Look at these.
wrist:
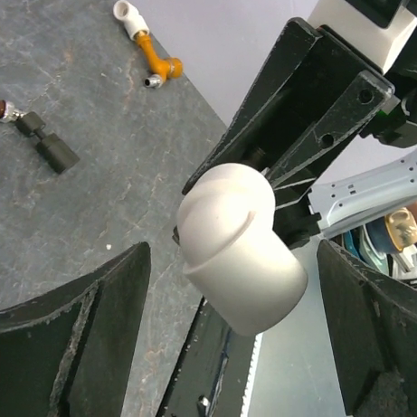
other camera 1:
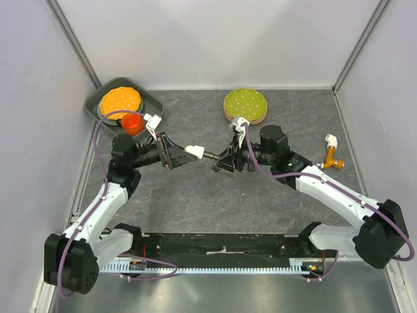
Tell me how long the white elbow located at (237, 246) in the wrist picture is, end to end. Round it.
6 cm
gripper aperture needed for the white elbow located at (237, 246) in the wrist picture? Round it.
3 cm
